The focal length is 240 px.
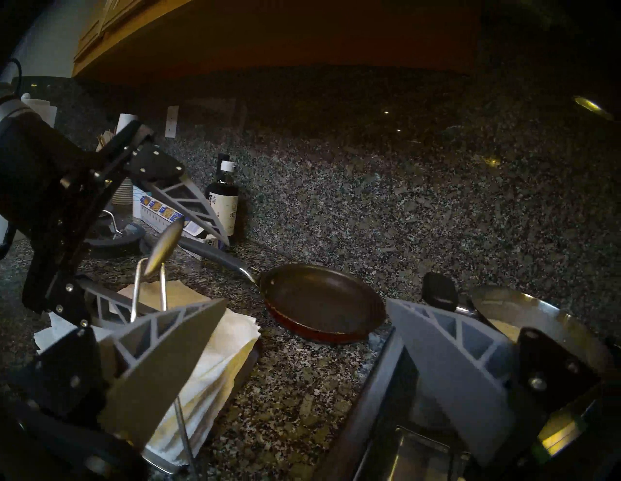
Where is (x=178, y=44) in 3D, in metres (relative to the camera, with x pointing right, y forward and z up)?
(-0.299, 0.460, 0.452)

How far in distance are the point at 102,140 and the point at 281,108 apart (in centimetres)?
81.6

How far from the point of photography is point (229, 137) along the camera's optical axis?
643 millimetres

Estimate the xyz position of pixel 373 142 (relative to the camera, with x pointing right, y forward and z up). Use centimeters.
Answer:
(13.3, 45.6, 19.0)

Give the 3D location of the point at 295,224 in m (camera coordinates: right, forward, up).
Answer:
(-0.026, 0.576, 0.034)

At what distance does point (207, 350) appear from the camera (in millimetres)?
211

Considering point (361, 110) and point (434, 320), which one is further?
point (361, 110)

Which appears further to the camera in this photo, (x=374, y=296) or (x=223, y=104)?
(x=223, y=104)

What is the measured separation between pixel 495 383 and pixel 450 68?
1.629ft

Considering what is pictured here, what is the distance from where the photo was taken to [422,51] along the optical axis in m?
0.335

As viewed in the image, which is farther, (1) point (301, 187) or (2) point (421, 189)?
(1) point (301, 187)

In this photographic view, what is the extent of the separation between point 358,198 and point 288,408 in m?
0.391

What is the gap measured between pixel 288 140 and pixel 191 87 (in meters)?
0.449

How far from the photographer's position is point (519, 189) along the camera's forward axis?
34.3cm

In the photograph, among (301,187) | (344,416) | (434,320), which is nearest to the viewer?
(434,320)

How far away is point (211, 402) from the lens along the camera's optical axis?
182 millimetres

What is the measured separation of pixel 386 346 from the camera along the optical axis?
0.340m

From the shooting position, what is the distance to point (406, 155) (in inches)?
16.91

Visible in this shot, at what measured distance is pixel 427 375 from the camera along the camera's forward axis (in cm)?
7.7

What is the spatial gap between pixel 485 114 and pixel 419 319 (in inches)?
17.55

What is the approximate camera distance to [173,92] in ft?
2.468

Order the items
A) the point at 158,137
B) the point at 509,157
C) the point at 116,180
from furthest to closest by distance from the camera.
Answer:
1. the point at 158,137
2. the point at 509,157
3. the point at 116,180

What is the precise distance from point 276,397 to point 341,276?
0.898ft
